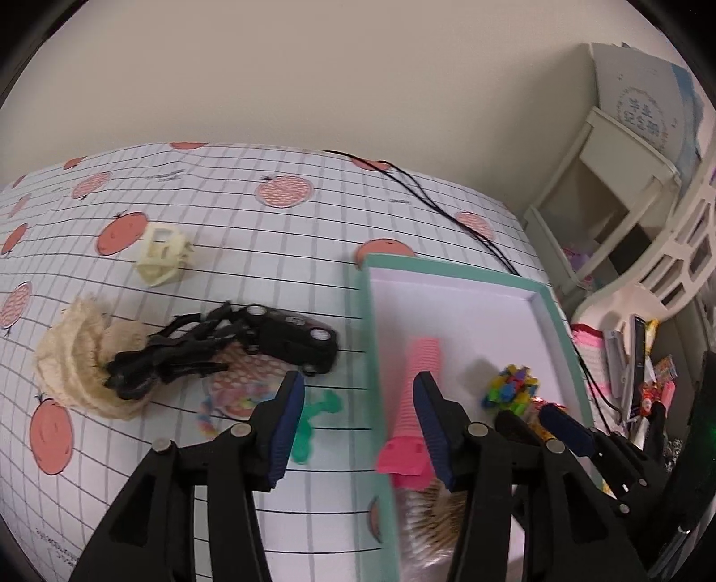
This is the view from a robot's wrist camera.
Range to the spot at pixel column 458, row 121?
Answer:
346 millimeters
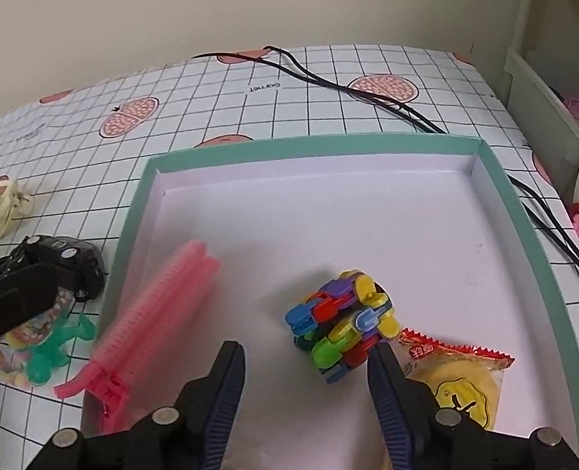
Range to the spot at pixel column 389, row 93?
Answer:
296 millimeters
